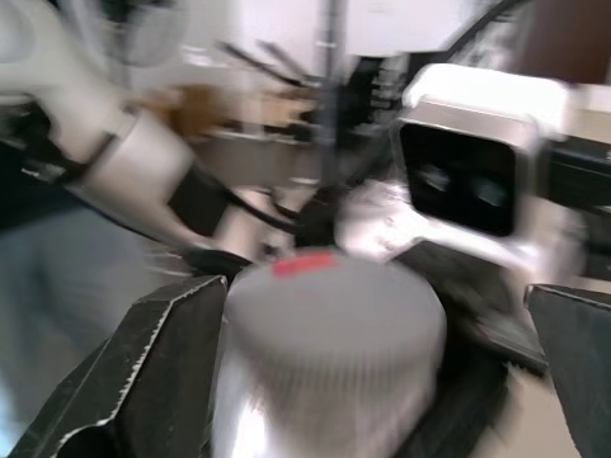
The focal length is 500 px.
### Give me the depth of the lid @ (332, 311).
10.6 cm

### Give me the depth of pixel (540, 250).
17.1 cm

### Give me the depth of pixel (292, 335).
9.8 cm

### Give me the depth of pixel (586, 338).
8.0 cm

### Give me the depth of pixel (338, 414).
9.7 cm

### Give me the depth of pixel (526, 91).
13.8 cm

